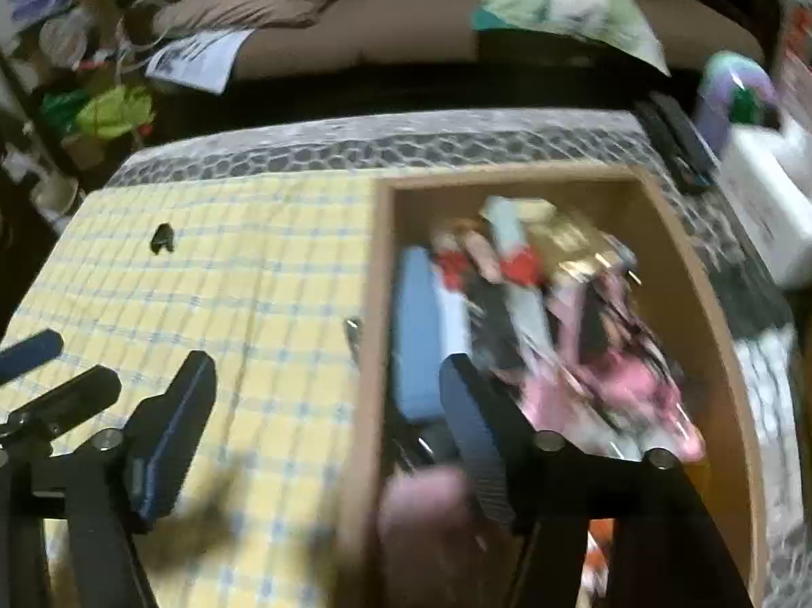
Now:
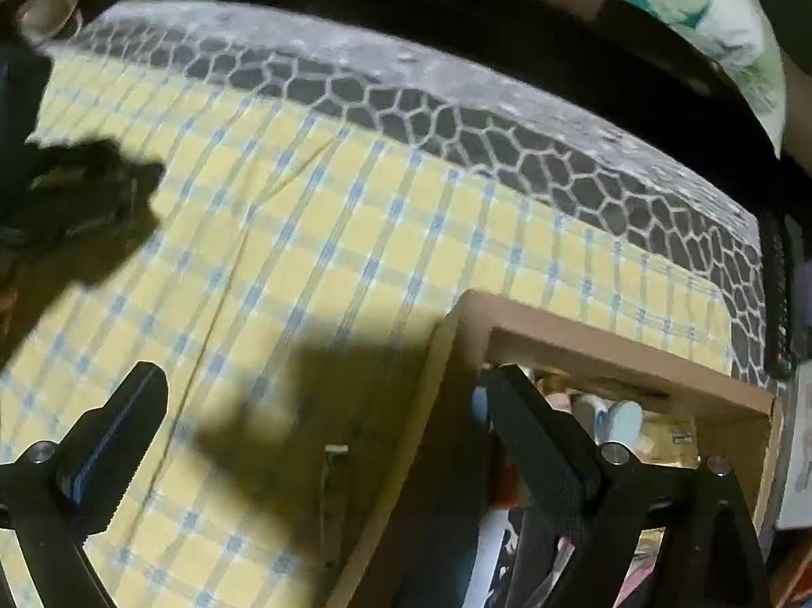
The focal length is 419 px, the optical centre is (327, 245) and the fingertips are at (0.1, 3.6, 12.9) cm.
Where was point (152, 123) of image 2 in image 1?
[187, 207]
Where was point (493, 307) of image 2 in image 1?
[390, 181]
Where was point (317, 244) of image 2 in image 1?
[308, 229]
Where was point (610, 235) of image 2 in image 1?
[498, 165]
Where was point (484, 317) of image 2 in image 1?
[384, 187]
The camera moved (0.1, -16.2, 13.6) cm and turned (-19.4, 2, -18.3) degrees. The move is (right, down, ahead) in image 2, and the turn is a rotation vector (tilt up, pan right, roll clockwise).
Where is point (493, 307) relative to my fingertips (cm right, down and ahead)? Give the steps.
In image 1: (390, 181)
Lens distortion: small
Without the rotation = (390, 181) rotated by (19.4, -2, 18.3) degrees = (424, 50)
Disparity in y = 50 - 307 = -257 px
Pixels from centre = 50 - 245 = -195 px
Depth = (focal length * move down - pixels from centre * move ahead) / disparity = (419 * (-16.2) - (-195) * 13.6) / (-257) = (-6787.8 - (-2652)) / (-257) = -4135.8 / (-257) = 16.1 cm
Right of the camera ≈ 6.8 cm
Down from the camera ≈ 2.6 cm
From the fingertips = (right, down, depth) - fingertips = (6.8, 2.6, 16.1) - (0.1, 3.6, 12.9) = (6.7, -1.0, 3.2) cm
Between the fingers? no
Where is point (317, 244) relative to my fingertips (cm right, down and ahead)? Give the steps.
In image 1: (308, 229)
Lens distortion: small
Without the rotation = (308, 229) rotated by (19.4, -2, 18.3) degrees = (322, 73)
Disparity in y = 73 - 244 = -171 px
Pixels from centre = 73 - 245 = -172 px
Depth = (focal length * move down - pixels from centre * move ahead) / disparity = (419 * (-16.2) - (-172) * 13.6) / (-171) = (-6787.8 - (-2339.2)) / (-171) = -4448.6 / (-171) = 26.0 cm
Right of the camera = (x - centre x) * depth / focal length = (317 - 327) * 26.0 / 419 = -0.6 cm
Down from the camera = (y - centre y) * depth / focal length = (244 - 245) * 26.0 / 419 = -0.1 cm
From the fingertips = (right, down, depth) - fingertips = (-0.6, -0.1, 26.0) - (0.1, 3.6, 12.9) = (-0.7, -3.7, 13.1) cm
Between the fingers? no
